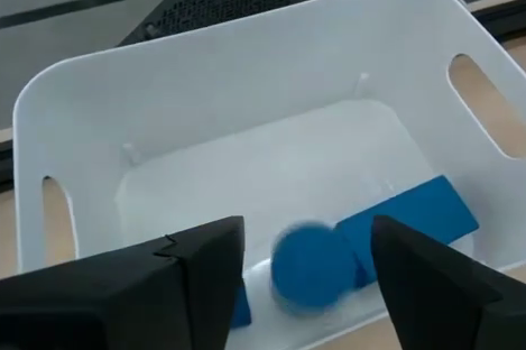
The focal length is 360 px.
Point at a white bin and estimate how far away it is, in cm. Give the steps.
Location: (81, 99)
Edges: (264, 13), (343, 332)
Size in pixels = √((343 − 264)² + (332 − 13)²) = 329 px
Physical size ≈ 15.5 cm
Depth = focal length × physical size ÷ size in pixels = 360 × 15.5 ÷ 329 = 17.0 cm
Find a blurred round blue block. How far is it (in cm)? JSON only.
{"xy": [306, 266], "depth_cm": 13.0}
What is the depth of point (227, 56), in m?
0.171
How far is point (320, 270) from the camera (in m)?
0.129
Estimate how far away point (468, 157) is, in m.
0.187
